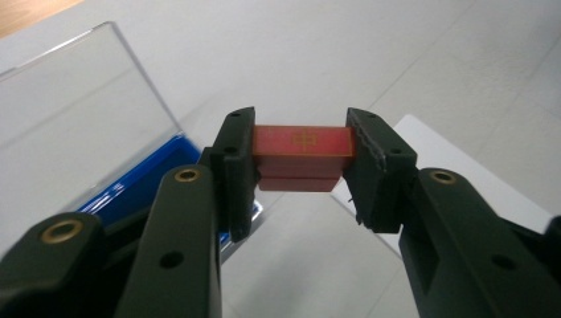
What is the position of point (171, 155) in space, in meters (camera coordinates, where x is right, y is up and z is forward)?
(-0.078, 0.003, 0.206)

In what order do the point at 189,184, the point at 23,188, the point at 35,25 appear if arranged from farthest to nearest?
1. the point at 35,25
2. the point at 23,188
3. the point at 189,184

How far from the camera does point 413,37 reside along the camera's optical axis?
0.978 ft

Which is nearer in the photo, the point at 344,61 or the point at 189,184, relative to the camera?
the point at 189,184

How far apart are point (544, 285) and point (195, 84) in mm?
257

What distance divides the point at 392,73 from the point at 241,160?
24.2cm

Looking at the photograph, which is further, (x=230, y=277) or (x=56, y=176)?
(x=56, y=176)

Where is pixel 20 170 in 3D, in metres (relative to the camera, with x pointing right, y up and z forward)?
(-0.193, -0.008, 0.211)

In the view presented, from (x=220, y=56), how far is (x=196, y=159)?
0.120m

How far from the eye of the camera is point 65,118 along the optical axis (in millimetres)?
234

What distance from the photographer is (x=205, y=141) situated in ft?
0.753

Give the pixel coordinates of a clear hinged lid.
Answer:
[84, 123]

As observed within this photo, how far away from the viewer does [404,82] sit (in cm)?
26.8

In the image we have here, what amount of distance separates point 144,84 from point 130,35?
69mm

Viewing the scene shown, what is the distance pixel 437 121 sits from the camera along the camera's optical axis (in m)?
0.249

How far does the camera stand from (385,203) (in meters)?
0.081

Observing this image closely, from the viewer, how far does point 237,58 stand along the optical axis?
27.3cm

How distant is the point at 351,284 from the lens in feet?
0.606
